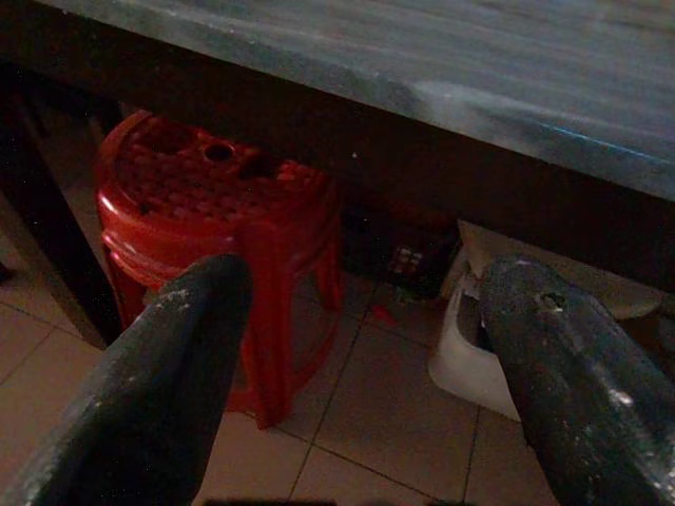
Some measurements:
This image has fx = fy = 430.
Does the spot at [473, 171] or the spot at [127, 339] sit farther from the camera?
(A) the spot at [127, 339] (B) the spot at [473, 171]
(B)

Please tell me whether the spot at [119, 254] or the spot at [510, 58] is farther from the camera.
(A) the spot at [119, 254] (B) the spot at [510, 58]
(A)

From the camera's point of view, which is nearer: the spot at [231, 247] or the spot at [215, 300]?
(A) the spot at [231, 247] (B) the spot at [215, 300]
(B)

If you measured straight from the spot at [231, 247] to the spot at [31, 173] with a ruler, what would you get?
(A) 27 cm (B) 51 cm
(A)

